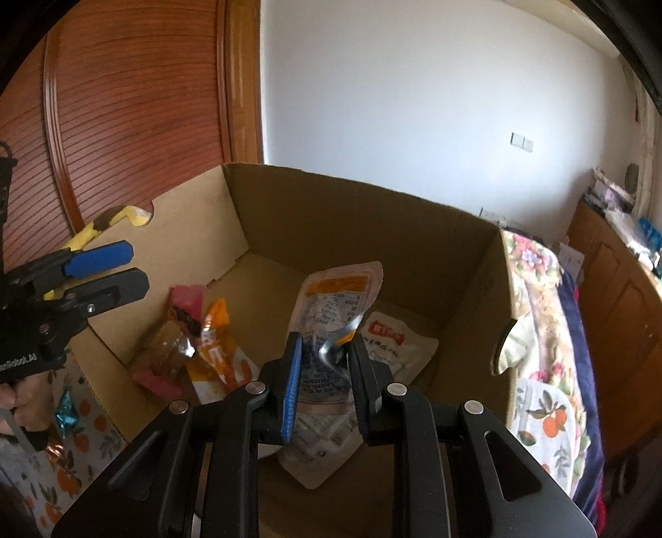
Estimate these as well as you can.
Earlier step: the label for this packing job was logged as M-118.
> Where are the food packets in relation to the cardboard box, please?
Several of the packets are inside the open cardboard box.
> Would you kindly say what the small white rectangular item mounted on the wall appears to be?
A wall switch plate
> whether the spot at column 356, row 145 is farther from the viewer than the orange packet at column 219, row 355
Yes.
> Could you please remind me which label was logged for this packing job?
M-118
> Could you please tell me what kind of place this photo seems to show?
It shows a room indoors with a plain white wall and wooden furniture.
